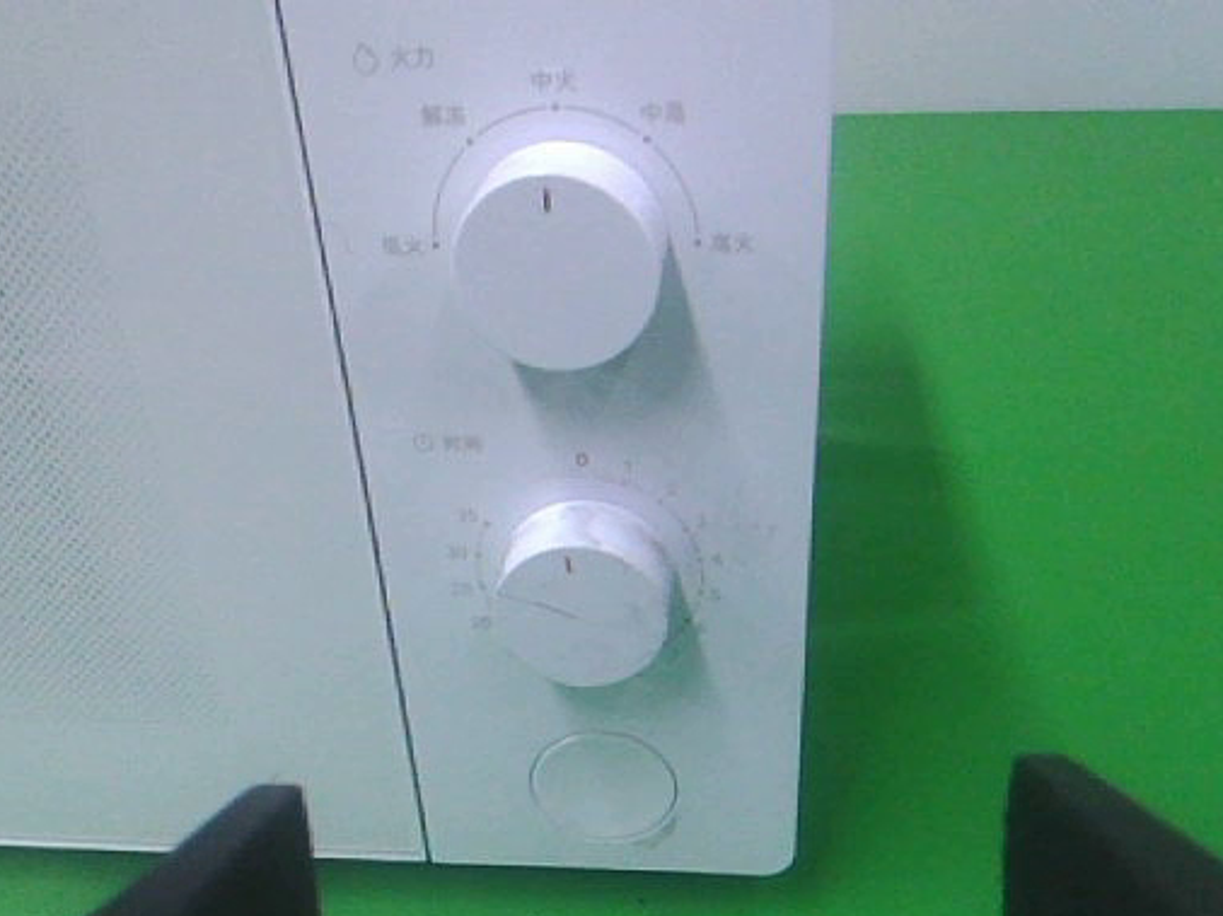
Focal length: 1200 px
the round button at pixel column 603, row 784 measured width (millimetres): 34
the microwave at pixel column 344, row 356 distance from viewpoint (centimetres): 23.7
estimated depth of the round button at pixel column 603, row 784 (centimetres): 28.9
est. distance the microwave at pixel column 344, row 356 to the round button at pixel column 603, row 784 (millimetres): 119
